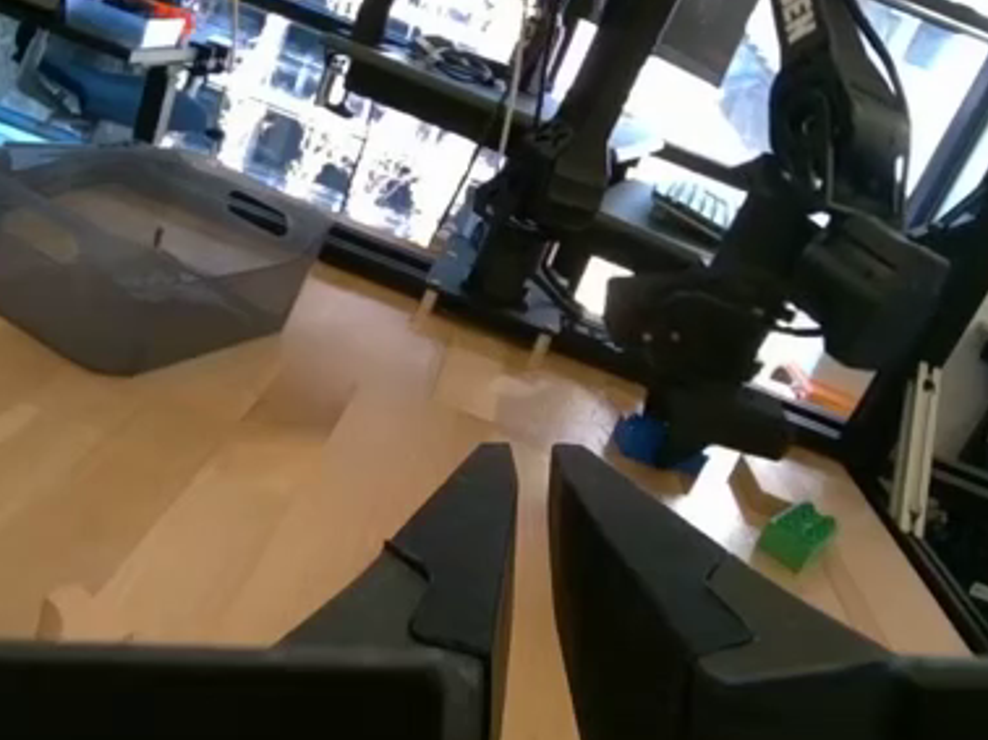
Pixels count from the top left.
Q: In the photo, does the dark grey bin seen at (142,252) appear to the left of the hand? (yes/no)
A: yes
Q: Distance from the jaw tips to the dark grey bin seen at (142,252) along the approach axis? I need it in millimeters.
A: 348 millimeters
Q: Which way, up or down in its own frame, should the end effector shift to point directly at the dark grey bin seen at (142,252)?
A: down
